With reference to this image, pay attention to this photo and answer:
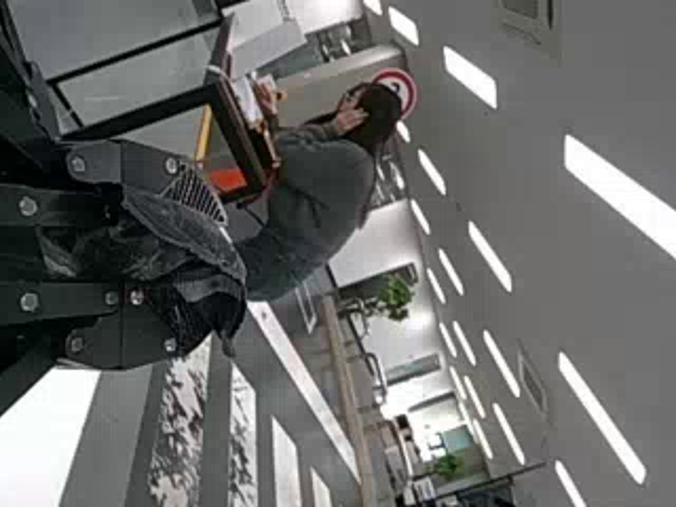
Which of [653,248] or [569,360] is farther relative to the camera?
[569,360]

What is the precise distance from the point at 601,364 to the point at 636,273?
129.9cm

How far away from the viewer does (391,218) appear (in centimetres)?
994.6

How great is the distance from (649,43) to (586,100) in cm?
68.2

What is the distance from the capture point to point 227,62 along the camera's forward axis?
1427 mm

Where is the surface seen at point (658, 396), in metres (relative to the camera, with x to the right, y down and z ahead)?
(2.212, 0.989, 3.000)

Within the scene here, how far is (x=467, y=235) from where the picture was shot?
22.404 ft

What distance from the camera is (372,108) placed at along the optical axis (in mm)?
1483

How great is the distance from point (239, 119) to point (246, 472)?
236.8cm

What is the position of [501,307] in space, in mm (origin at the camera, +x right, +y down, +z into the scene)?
(2280, 751, 6230)

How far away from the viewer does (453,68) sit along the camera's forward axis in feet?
16.366

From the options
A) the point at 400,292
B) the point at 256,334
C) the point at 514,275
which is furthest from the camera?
the point at 400,292

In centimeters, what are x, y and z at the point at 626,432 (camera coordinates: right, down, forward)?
(241.5, 150.0, 365.7)

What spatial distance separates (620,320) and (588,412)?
1.657 metres

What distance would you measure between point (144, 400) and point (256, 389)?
1.553 metres

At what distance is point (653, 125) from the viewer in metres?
2.195

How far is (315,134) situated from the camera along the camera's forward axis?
152.6 cm

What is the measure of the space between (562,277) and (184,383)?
321.9 centimetres

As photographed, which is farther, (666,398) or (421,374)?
(421,374)

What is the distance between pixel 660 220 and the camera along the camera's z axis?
2360 mm

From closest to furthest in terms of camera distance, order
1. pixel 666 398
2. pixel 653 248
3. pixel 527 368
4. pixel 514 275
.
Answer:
pixel 653 248
pixel 666 398
pixel 514 275
pixel 527 368

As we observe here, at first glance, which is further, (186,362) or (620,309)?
(620,309)

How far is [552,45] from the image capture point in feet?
9.708
